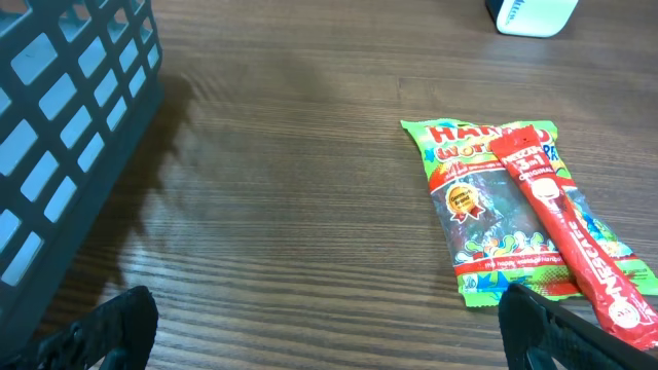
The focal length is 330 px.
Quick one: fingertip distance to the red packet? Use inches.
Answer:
8.1
